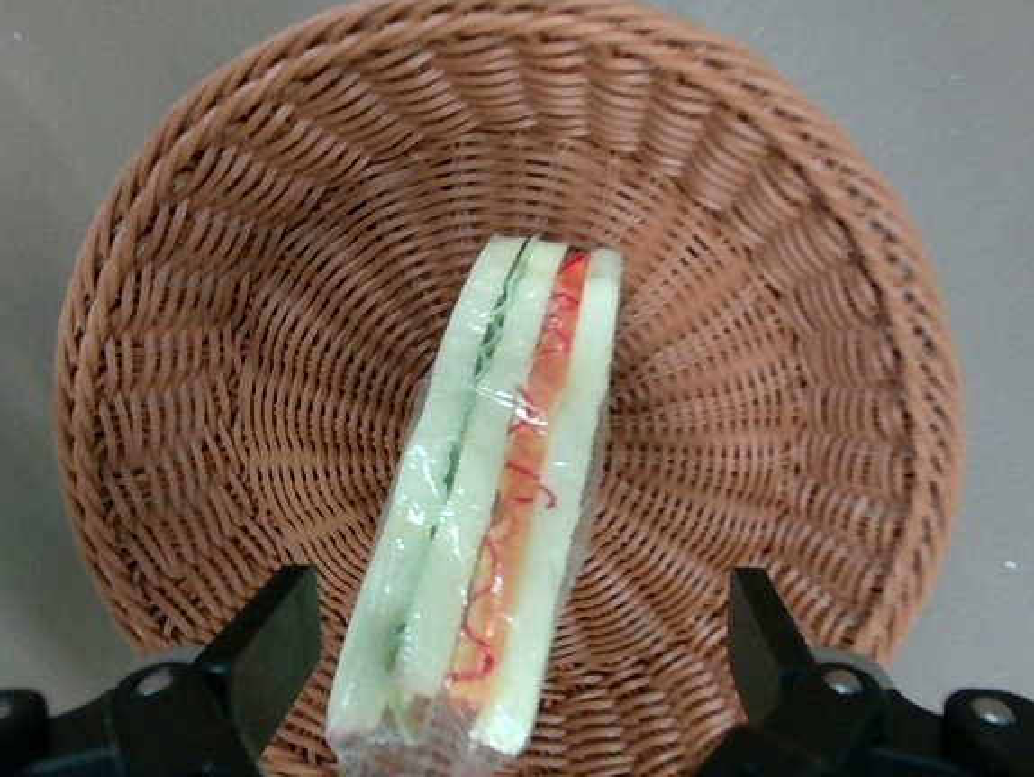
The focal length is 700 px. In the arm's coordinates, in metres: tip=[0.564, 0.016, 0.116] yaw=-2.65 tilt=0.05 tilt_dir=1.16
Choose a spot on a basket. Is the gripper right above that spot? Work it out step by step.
Basket: pixel (218, 327)
Going straight down, the gripper lands at: (536, 544)
Offset right in the image ~ -0.125 m
Offset up in the image ~ 0.043 m
Image right, in the arm's axes = (cos(yaw), sin(yaw)) = (cos(-2.65), sin(-2.65)) = (-0.882, -0.472)
Image up, in the arm's axes = (-sin(yaw), cos(yaw)) = (0.472, -0.882)
Move = offset right * image right + offset up * image up = -0.125 * (-0.882, -0.472) + 0.043 * (0.472, -0.882) = (0.131, 0.021) m
Target = tip + move = (0.564, 0.016) + (0.131, 0.021) = (0.695, 0.037) m
Distance to move = sqrt(0.131**2 + 0.021**2) = 0.133 m
Lined up (within 0.02 m)? 0.133 >= 0.02, so no
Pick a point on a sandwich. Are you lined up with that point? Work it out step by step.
Sandwich: pixel (490, 509)
Going straight down, the gripper lands at: (536, 544)
Offset right in the image ~ -0.012 m
Offset up in the image ~ 0.007 m
Image right, in the arm's axes = (cos(yaw), sin(yaw)) = (cos(-2.65), sin(-2.65)) = (-0.882, -0.472)
Image up, in the arm's axes = (-sin(yaw), cos(yaw)) = (0.472, -0.882)
Move = offset right * image right + offset up * image up = -0.012 * (-0.882, -0.472) + 0.007 * (0.472, -0.882) = (0.014, -0.001) m
Target = tip + move = (0.564, 0.016) + (0.014, -0.001) = (0.578, 0.015) m
Distance to move = sqrt(0.014**2 + (-0.001)**2) = 0.014 m
Lined up (within 0.02 m)? 0.014 < 0.02, so yes
